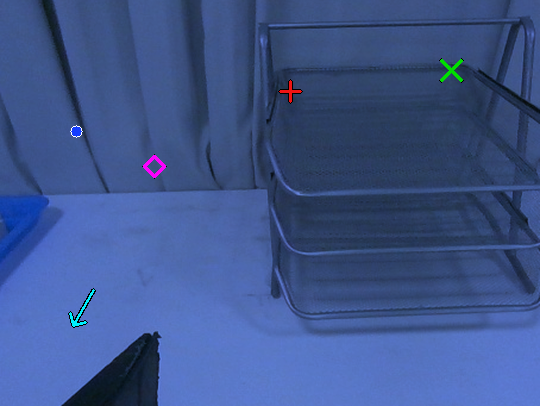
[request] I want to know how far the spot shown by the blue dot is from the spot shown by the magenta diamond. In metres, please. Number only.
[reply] 0.119
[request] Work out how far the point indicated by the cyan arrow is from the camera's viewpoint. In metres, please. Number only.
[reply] 0.504
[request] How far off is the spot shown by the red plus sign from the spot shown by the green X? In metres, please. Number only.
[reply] 0.228
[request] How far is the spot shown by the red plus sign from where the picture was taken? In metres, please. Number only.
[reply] 0.691
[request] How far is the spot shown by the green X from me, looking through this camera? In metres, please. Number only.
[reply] 0.662
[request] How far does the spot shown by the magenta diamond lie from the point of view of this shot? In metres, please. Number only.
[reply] 0.741
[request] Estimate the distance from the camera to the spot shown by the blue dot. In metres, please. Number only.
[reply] 0.715
